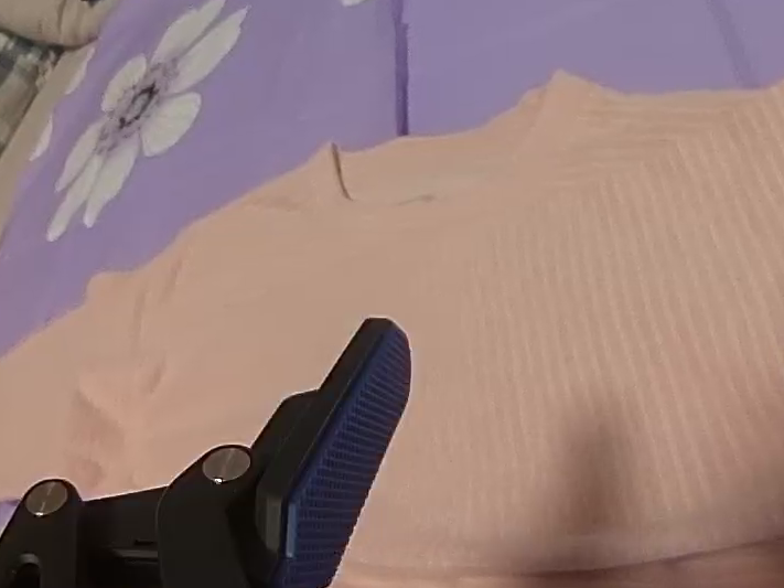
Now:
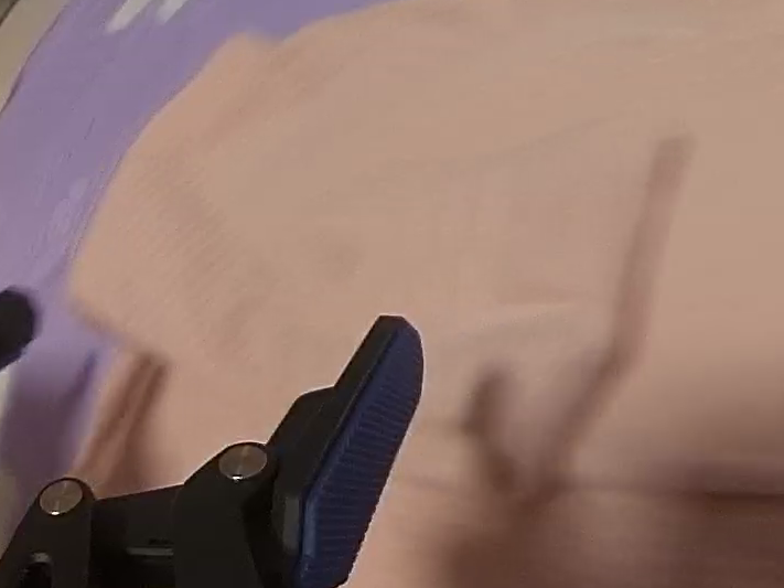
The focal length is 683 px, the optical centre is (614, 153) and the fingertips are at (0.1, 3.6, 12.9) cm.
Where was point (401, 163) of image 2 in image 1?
[270, 334]
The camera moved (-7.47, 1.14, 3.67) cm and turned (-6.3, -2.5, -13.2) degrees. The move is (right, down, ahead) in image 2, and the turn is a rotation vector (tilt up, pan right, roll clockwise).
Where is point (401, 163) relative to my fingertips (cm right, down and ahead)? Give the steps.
Same point in image 1: (270, 334)
Lens distortion: too large to triangulate
Depth by eye ≈ 24.1 cm
Right of the camera ≈ -7.8 cm
Down from the camera ≈ 0.4 cm
Offset = (right, down, depth) − fingertips = (-7.8, 0.4, 24.1) − (0.1, 3.6, 12.9) = (-7.9, -3.2, 11.2) cm
Would the fingertips close on that exact spot? no
